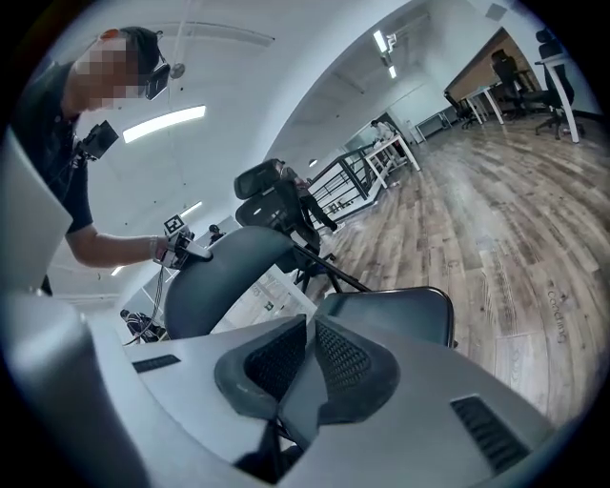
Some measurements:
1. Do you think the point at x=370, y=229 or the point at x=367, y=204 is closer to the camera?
point at x=370, y=229
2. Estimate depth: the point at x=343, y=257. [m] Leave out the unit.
1.53
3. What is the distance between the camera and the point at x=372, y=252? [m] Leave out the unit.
1.25
